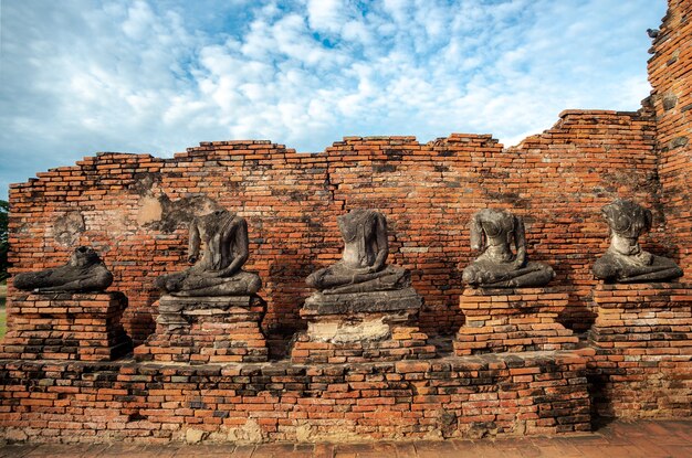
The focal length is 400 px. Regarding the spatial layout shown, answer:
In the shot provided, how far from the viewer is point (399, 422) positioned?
421 cm

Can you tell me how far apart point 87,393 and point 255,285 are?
2.15 m

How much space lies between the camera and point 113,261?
6.52 meters

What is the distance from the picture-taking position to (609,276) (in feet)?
16.6

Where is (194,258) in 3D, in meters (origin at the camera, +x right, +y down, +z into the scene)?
(-2.04, 0.40, 5.32)

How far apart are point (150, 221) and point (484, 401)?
18.5ft

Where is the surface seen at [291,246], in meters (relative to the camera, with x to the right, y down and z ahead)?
(-0.90, 0.29, 6.50)

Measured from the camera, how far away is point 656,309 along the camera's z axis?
195 inches

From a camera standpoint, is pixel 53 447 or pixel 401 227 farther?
pixel 401 227

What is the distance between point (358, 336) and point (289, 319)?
2.04 metres

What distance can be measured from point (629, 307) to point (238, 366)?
4827 mm

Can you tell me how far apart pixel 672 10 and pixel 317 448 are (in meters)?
8.42

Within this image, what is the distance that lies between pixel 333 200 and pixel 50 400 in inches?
176

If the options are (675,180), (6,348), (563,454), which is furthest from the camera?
(675,180)

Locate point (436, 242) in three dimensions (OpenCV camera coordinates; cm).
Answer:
(147, 22, 648)

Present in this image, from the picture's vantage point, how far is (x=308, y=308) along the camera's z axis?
4.67 m

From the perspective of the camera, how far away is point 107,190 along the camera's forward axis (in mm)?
6648

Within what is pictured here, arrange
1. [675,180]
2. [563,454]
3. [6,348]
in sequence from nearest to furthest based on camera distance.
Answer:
1. [563,454]
2. [6,348]
3. [675,180]

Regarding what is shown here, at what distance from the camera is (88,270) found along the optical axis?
5086 mm

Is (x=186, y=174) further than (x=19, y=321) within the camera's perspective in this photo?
Yes

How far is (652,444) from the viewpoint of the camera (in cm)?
404

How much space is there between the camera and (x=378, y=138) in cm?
673
